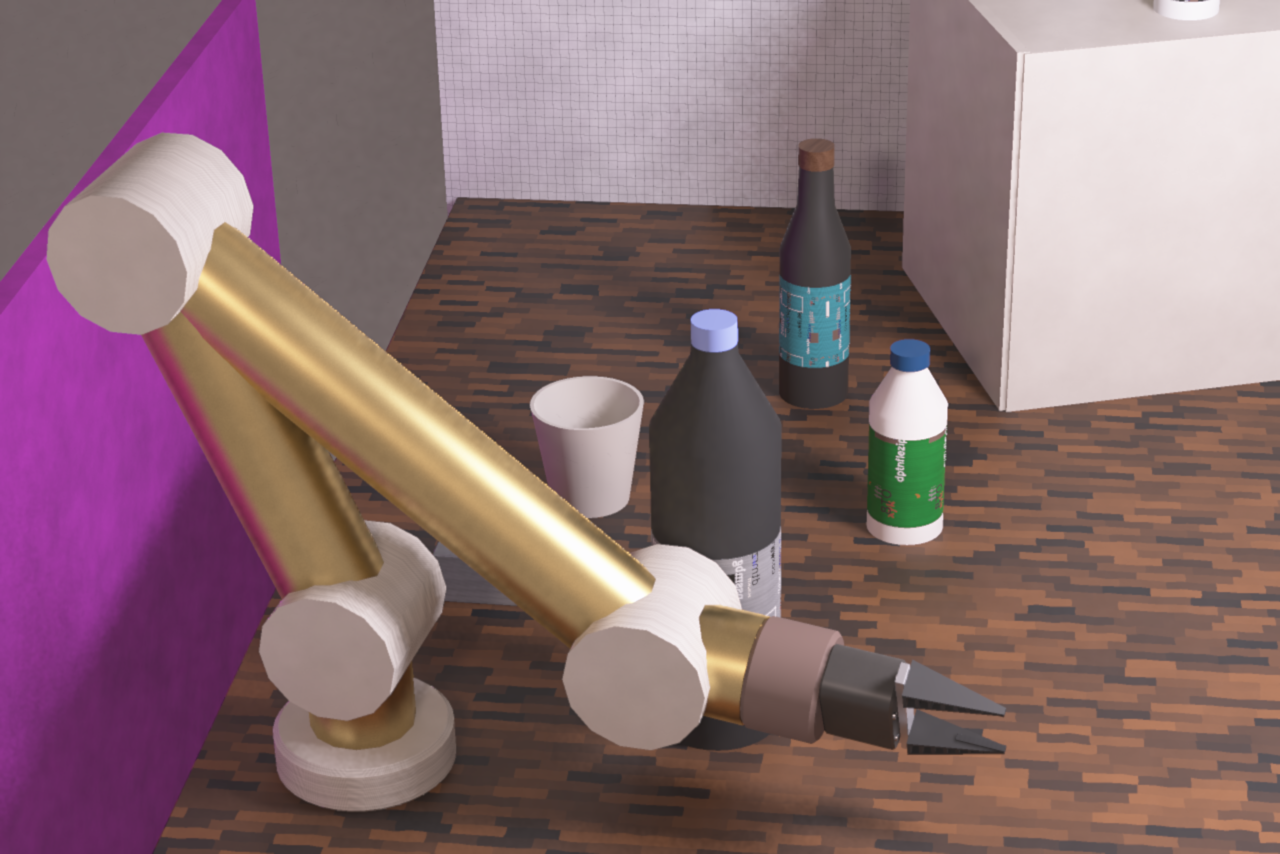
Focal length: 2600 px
Query: Estimate depth: the cup located at x=589, y=440.
[1] 13.3 feet [2] 6.7 feet
Result: 2
Query: Does the camera see point x=646, y=79 from a shorter distance than the bottle located at x=906, y=450?
[1] Yes [2] No
Result: 2
Query: Which is closer to the camera if you compare point x=787, y=549 and point x=937, y=311?
[1] point x=937, y=311 [2] point x=787, y=549
Result: 2
Query: Is point x=1211, y=625 less than 10 feet out from the lens?
[1] Yes [2] No
Result: 1
Query: please estimate depth for point x=840, y=297
[1] 12.3 feet [2] 20.9 feet [3] 7.2 feet
Result: 3
